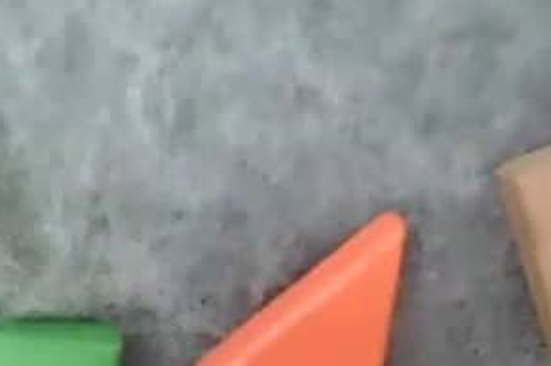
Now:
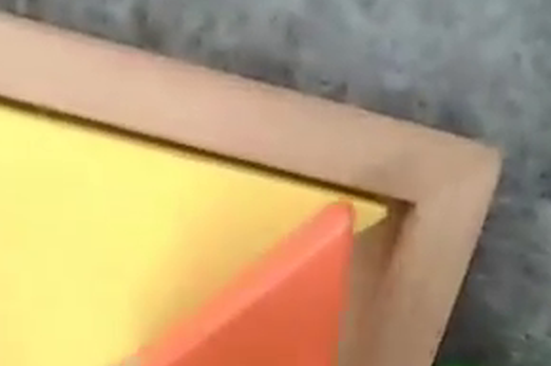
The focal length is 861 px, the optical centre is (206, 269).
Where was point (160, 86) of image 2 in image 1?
out of view
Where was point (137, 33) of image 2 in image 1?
out of view
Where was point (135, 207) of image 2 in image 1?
out of view
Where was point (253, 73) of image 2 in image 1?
out of view
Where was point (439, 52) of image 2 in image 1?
out of view
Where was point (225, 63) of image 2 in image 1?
out of view
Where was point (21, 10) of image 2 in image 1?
out of view
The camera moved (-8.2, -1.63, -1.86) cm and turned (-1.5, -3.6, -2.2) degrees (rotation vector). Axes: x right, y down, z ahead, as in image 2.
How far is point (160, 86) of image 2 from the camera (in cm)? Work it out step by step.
Match in image 1: out of view, so can't triangulate
Depth by eye ≈ 11.7 cm
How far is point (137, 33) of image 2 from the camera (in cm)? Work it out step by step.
Match in image 1: out of view, so can't triangulate
Depth by eye ≈ 12.4 cm
